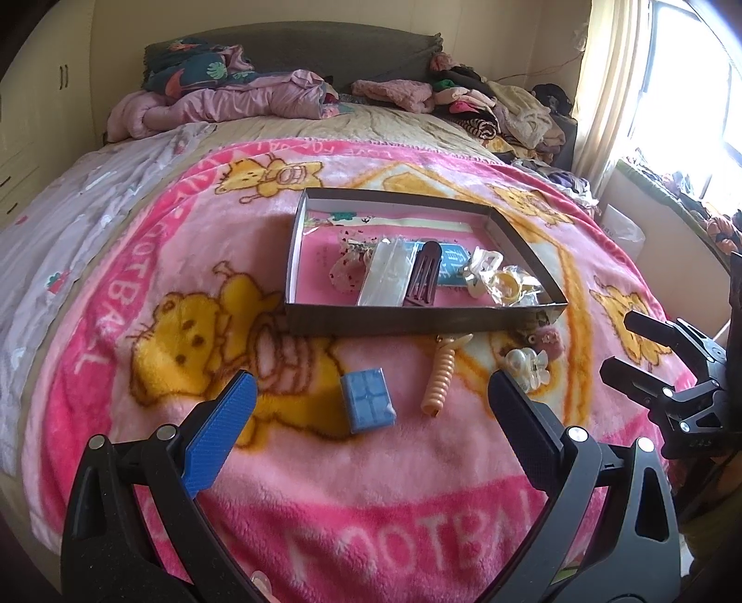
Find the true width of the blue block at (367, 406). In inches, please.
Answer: 1.2
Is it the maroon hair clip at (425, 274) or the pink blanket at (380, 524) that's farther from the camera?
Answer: maroon hair clip
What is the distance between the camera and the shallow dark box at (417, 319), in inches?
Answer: 9.7
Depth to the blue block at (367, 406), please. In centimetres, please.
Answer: 18.7
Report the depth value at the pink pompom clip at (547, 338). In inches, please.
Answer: 9.7
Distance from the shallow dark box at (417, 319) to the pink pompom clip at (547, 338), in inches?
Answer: 5.5
